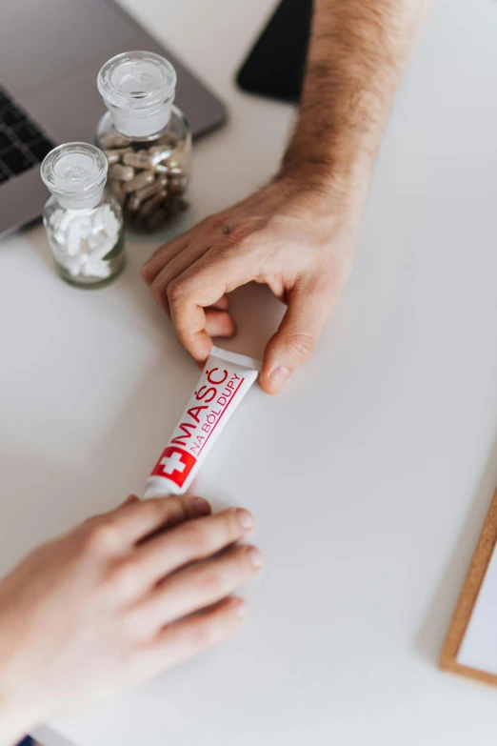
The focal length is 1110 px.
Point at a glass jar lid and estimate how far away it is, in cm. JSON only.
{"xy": [138, 91], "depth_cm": 62.1}
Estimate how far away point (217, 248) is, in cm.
63.6
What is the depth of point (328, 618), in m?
0.56
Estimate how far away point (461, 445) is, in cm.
61.0
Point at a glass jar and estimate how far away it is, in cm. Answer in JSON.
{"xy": [144, 139], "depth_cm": 64.1}
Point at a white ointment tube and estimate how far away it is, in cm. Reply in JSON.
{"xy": [202, 421], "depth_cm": 59.9}
